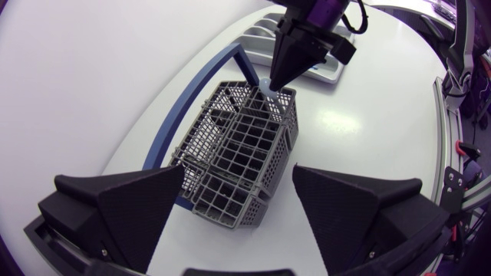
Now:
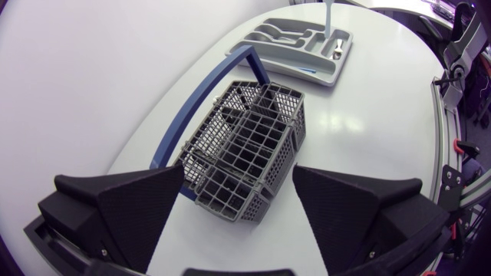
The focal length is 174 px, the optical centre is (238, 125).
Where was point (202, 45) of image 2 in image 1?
[200, 40]
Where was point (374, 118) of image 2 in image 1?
[377, 117]
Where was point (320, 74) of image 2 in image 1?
[322, 71]
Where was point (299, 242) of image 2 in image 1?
[300, 245]
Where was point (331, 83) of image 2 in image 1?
[333, 81]
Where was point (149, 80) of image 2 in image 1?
[145, 76]
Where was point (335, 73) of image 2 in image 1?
[338, 70]
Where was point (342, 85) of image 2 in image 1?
[344, 83]
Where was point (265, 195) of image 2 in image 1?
[263, 197]
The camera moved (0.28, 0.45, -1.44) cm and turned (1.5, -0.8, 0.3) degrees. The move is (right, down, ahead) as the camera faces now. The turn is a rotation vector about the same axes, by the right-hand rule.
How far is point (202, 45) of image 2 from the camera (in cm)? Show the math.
In image 1: (200, 40)
Lens distortion: too large to triangulate
Depth ~ 71.5 cm
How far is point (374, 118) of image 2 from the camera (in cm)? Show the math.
In image 1: (377, 117)
Lens distortion: too large to triangulate
Depth ~ 29.7 cm
